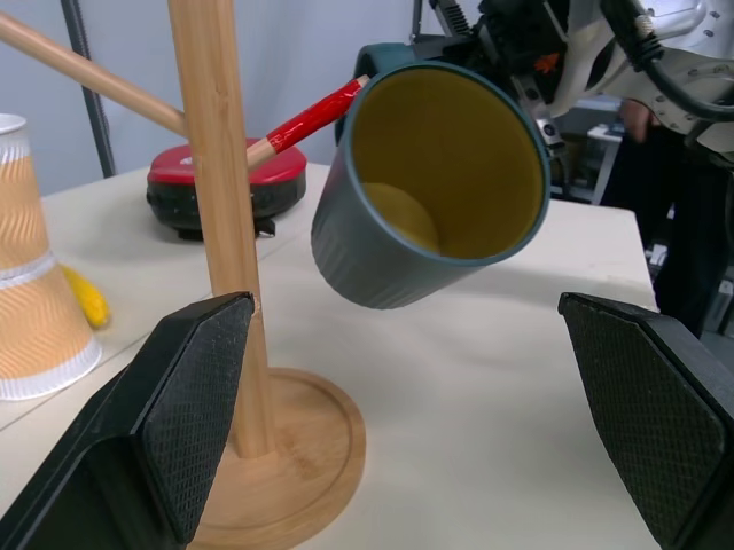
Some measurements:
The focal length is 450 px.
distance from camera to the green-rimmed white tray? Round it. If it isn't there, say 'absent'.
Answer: absent
